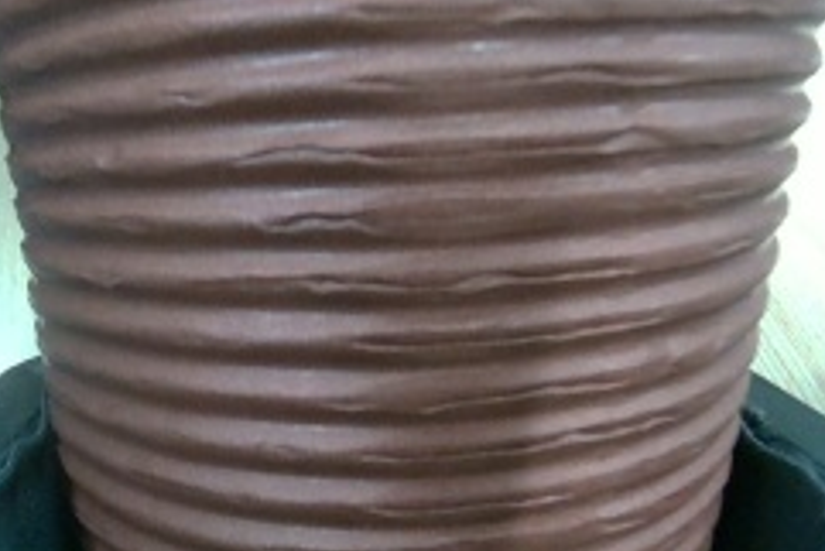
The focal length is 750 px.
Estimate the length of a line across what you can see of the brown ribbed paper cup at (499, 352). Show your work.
Physical span ≈ 6.1 cm
Endpoints: (46, 352), (751, 352)
Span in the image = 751 − 46 = 705 px
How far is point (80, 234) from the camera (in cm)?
5.8
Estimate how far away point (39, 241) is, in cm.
6.4
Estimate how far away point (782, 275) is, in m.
0.217
